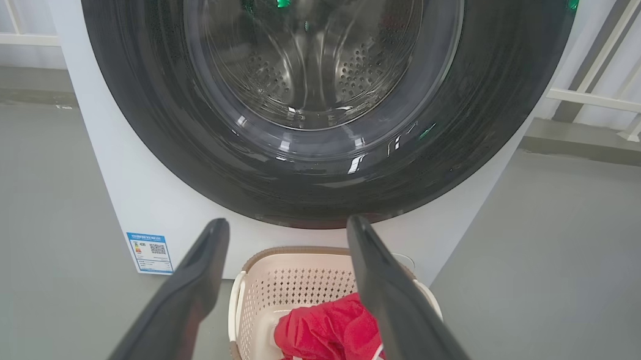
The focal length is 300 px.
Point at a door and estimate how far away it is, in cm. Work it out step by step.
Location: (507, 117)
Opposite edges: (112, 97), (540, 97)
Apparent size = 540 - 112 = 428 px
True size ~ 47.7 cm
Distance from the camera = focal length * true size / apparent size = 300 * 47.7 / 428 = 33.4 cm
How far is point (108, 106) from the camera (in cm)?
36.7
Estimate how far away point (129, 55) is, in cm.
31.2
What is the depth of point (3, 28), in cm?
94.7
